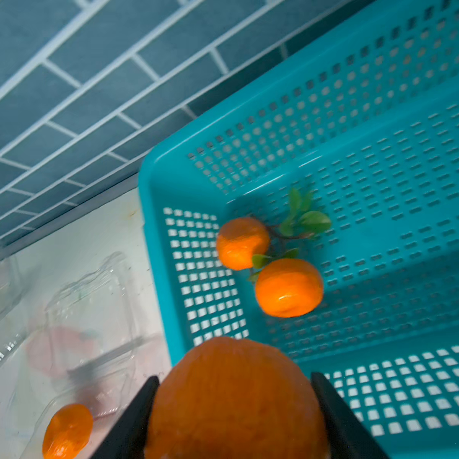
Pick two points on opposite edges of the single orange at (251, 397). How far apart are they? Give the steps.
Real size: about 4.5 cm
Edges: (155, 397), (317, 397)
Size in pixels = 317 - 155 = 162 px
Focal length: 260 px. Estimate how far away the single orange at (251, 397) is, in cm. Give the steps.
Distance from the camera = focal length * real size / size in pixels = 260 * 4.5 / 162 = 7.2 cm
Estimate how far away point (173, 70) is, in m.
0.27
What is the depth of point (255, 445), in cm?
6.0
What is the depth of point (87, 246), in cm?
43.0
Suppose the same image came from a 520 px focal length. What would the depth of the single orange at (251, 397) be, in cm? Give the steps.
Distance from the camera = focal length * real size / size in pixels = 520 * 4.5 / 162 = 14.4 cm
